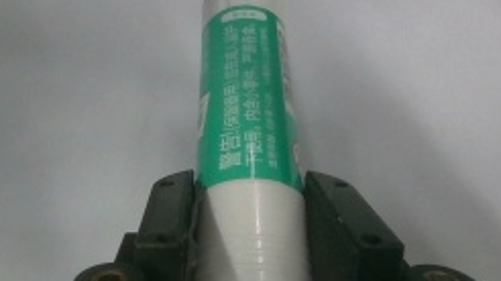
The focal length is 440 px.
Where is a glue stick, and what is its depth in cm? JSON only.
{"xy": [251, 255], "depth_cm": 7.4}
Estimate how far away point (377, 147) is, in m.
0.163
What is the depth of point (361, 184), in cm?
15.6
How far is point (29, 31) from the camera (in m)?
0.210
